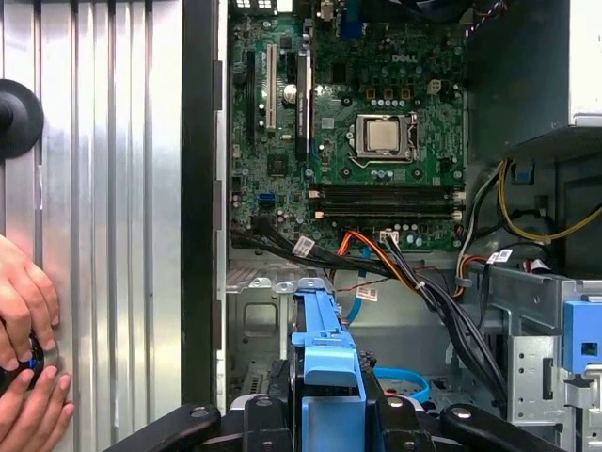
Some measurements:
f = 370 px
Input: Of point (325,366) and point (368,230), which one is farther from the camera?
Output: Point (368,230)
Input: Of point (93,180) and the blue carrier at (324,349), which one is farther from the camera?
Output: Point (93,180)
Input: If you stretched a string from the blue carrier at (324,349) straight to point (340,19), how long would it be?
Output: 35.7 centimetres
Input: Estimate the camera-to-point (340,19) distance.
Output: 37.9 centimetres
